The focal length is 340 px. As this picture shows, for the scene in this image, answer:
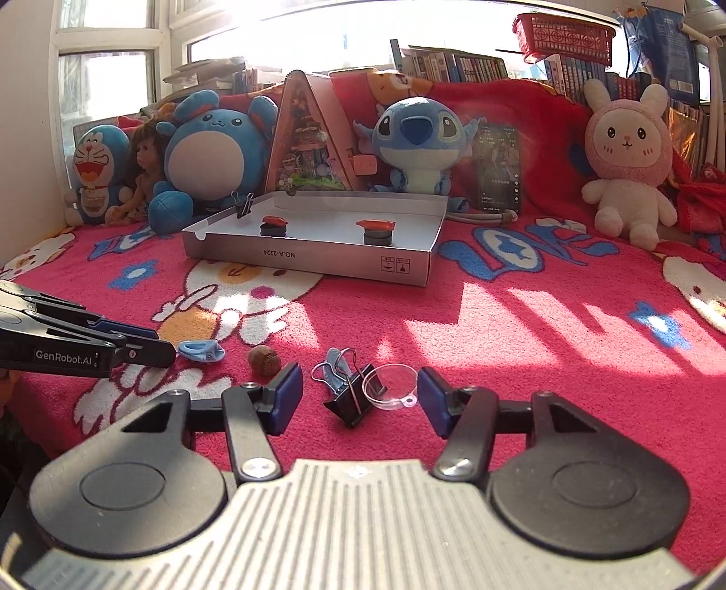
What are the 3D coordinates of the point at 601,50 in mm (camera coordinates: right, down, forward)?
(474, -465, 402)

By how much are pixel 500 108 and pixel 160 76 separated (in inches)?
39.01

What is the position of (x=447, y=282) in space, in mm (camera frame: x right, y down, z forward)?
(85, -7, 318)

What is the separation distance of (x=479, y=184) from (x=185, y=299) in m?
0.478

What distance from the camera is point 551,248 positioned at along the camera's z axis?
37.3cm

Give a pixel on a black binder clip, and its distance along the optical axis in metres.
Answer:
[350, 400], 0.180 metres

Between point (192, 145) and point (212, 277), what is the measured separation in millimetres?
316

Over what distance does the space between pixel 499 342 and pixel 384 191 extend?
349 mm

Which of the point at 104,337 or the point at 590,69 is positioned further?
the point at 590,69

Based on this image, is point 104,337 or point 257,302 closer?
point 104,337

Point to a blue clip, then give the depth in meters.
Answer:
(334, 372), 0.207 meters

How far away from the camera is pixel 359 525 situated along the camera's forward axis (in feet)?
0.140

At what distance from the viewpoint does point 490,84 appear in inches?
19.83

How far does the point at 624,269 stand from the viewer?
316 mm

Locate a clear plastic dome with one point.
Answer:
[390, 388]

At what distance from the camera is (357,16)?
0.660 metres

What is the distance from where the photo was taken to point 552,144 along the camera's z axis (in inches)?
19.31

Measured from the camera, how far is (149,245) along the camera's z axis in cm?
44.5

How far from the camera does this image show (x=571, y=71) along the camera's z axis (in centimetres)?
44.7
